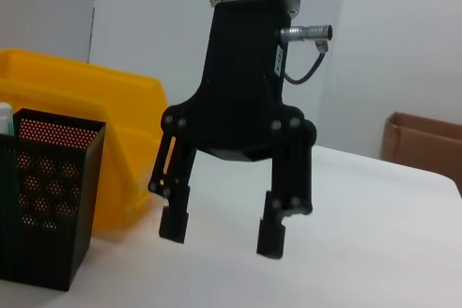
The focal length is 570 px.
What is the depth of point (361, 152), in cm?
286.4
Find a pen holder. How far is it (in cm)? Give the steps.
Location: (40, 206)
Endpoints: (25, 284), (48, 113)
Apparent size = √((48 - 25)² + (284 - 113)²) = 173 px
Real size ≈ 13.1 cm
Depth = focal length × real size / apparent size = 570 × 13.1 / 173 = 43.2 cm
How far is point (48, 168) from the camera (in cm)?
39.8
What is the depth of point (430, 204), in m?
0.70
